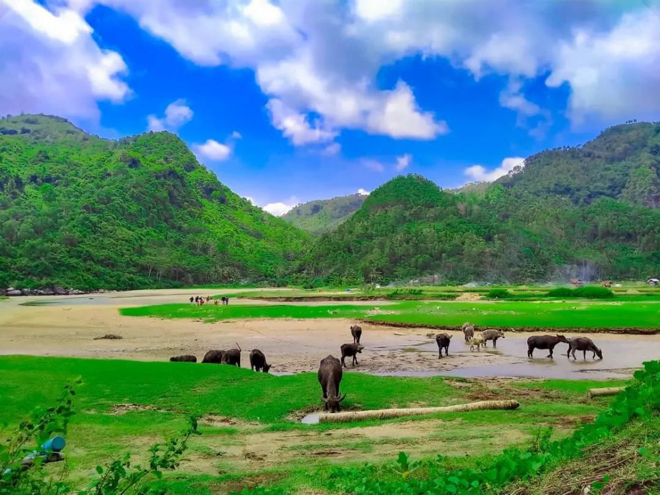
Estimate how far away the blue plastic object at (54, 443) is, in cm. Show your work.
Edges: (41, 445), (66, 444)
Actual span ≈ 38.8 cm
Span in the image = √((66 - 41)² + (445 - 444)²) = 25 px
Focal length ≈ 490 px
Depth = focal length × actual span / span in the image = 490 × 38.8 / 25 = 760.5 cm
